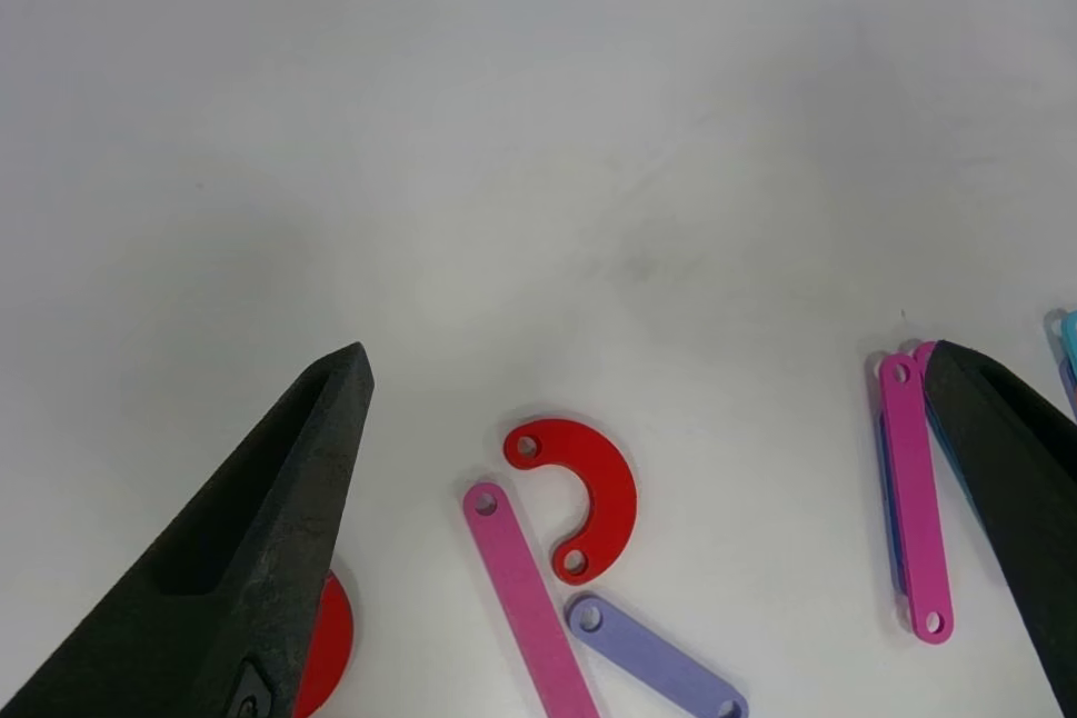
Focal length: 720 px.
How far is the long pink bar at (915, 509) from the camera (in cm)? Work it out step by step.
Real size ≈ 13.0 cm
Edge pixels: (895, 353), (933, 642)
Size in the image = √((933 − 895)² + (642 − 353)²) = 291 px
Distance = focal length × real size ÷ size in the image = 720 × 13.0 ÷ 291 = 32.2 cm
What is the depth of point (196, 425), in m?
0.271
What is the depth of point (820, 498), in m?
0.324
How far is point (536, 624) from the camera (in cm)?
28.3
